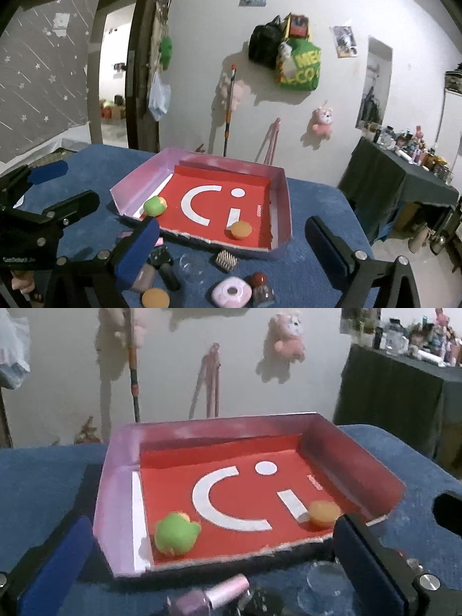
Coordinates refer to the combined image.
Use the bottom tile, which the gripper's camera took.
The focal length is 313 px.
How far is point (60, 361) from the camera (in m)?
1.32
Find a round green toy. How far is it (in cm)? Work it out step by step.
Pixel: (175, 534)
Endpoints: (160, 520), (191, 550)
Apparent span = √((191 − 160)² + (550 − 520)²) = 43 px
Actual span ≈ 4.2 cm
Depth = focal length × actual span ÷ apparent span = 313 × 4.2 ÷ 43 = 30.6 cm
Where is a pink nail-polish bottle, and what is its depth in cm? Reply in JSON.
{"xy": [206, 602], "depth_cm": 21.7}
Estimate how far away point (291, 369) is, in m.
1.58
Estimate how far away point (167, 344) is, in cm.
140.0
